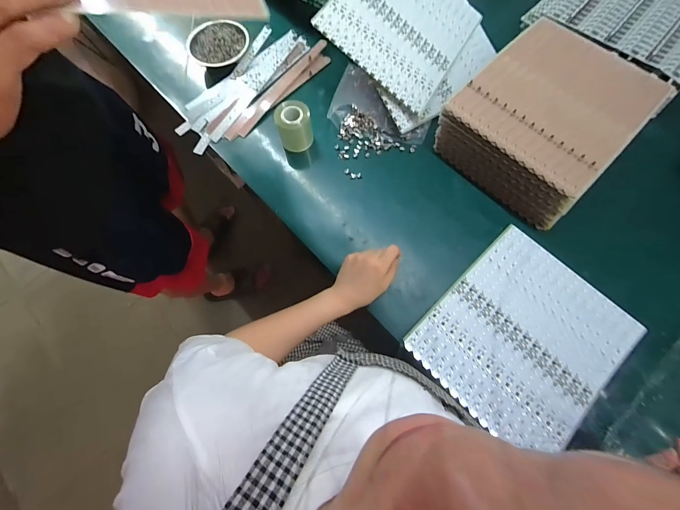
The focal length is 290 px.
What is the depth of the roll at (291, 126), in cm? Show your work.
Opposite edges: (293, 100), (293, 153)
Physical size: about 9.8 cm
Size in pixels = 153 - 100 = 53 px
Depth = focal length * physical size / size in pixels = 290 * 9.8 / 53 = 53.6 cm
